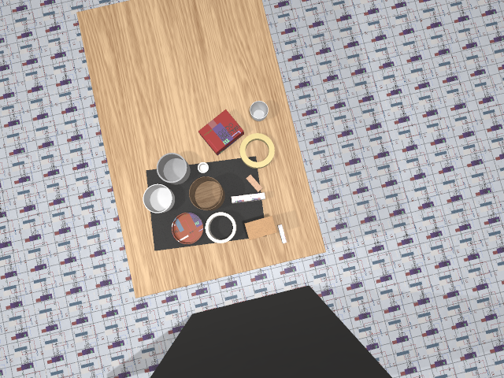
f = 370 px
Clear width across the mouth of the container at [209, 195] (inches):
3.8
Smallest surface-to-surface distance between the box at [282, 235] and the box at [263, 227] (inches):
0.5
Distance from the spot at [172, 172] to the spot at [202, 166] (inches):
3.9
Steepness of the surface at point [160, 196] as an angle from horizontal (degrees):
0
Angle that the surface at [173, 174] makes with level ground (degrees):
0
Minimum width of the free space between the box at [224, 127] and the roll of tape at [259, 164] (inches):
0.6
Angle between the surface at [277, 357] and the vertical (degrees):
0
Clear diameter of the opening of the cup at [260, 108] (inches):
2.1
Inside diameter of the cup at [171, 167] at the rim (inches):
3.3
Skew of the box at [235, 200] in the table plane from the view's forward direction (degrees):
84
